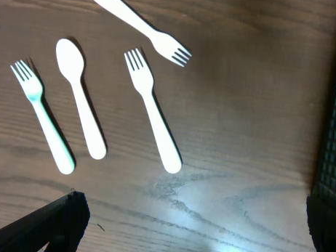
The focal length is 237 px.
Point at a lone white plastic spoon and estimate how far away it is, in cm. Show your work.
Position in the image: (80, 100)
Edge pixels: (62, 38), (104, 155)
Size in pixels = √((104 - 62)² + (155 - 38)²) = 124 px
Physical size ≈ 16.4 cm
Depth = focal length · physical size / size in pixels = 237 · 16.4 / 124 = 31.3 cm
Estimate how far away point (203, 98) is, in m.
0.298
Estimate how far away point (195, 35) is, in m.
0.299
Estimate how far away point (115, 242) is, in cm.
30.9
